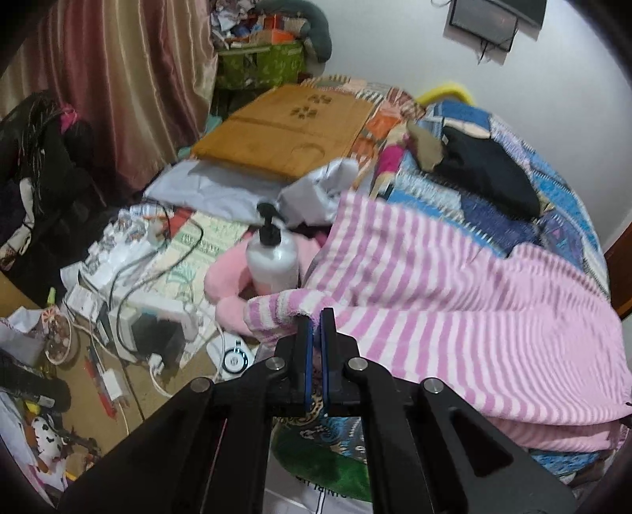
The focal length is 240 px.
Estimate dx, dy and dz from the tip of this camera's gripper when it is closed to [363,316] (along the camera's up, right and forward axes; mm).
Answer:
(-5, 30, 21)

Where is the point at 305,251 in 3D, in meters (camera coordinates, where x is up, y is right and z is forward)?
(0.006, -0.018, 0.385)

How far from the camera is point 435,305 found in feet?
0.53

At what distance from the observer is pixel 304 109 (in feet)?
1.93

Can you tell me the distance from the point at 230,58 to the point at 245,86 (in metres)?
0.23

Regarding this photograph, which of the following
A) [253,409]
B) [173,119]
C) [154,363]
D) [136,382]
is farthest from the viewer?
[173,119]

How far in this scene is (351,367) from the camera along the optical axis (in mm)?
75

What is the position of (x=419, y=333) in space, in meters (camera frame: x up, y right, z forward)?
(-0.050, 0.066, 0.141)

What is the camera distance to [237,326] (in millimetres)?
329

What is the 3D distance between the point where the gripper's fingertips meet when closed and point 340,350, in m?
0.04

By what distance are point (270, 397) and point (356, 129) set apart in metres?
0.61

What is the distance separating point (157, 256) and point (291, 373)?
1.416ft

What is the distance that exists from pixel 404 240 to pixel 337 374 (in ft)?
0.47

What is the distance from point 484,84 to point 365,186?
1.44 meters

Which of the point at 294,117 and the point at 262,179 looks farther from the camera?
the point at 294,117

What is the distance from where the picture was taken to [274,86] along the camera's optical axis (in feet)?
3.80

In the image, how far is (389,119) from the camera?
0.80 m

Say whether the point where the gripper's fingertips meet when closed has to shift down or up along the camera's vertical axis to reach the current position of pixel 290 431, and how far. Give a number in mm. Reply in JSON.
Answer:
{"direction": "down", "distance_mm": 84}

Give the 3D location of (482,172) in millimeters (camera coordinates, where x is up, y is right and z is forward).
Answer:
(151, 299, 346)

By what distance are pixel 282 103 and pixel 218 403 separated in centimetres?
73.8

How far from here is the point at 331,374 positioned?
2.95 inches

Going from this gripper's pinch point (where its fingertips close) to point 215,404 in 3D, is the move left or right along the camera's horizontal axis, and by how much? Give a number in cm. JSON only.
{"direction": "left", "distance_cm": 3.1}

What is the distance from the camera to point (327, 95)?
0.68 meters

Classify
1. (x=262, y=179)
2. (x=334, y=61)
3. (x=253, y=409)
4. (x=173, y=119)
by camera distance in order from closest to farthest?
(x=253, y=409), (x=262, y=179), (x=173, y=119), (x=334, y=61)

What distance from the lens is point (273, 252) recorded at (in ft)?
0.96

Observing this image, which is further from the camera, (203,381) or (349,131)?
(349,131)

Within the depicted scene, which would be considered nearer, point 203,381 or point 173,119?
point 203,381
